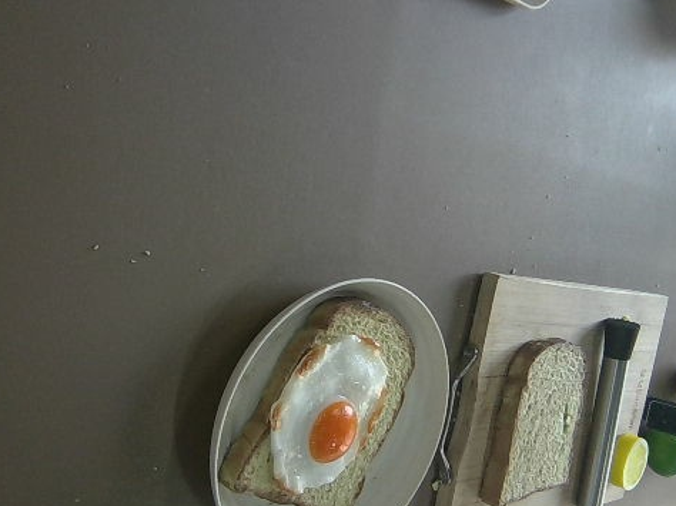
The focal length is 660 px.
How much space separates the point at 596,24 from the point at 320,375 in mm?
414

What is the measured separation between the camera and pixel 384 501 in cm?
48.7

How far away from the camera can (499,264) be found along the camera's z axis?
0.561 meters

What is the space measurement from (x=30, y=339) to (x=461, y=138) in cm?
32.9

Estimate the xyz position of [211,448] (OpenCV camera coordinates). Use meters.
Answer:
(-0.071, 0.110, 0.373)

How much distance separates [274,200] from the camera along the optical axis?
400 mm

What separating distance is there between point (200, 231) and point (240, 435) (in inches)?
5.07

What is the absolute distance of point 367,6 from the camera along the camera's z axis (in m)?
0.422

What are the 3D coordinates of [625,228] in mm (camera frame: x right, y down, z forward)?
(298, -25, 694)

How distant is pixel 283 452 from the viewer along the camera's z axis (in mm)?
400

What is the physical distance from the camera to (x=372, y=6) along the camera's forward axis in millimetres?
425

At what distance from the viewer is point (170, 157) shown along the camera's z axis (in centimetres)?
35.3

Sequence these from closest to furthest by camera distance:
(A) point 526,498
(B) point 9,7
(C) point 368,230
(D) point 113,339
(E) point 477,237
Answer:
(B) point 9,7
(D) point 113,339
(C) point 368,230
(E) point 477,237
(A) point 526,498

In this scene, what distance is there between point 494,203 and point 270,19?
25.0cm

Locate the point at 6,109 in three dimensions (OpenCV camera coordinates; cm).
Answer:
(-15.0, -6.5, 29.7)

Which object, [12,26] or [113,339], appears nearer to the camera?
[12,26]

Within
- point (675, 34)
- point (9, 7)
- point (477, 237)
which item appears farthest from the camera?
point (675, 34)

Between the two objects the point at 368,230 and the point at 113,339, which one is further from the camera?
the point at 368,230

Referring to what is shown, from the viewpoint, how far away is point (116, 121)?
33.1 centimetres

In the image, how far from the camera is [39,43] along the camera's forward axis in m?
0.301

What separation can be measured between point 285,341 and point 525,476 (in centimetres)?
29.5

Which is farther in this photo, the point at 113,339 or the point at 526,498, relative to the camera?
the point at 526,498

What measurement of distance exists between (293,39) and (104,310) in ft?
0.618
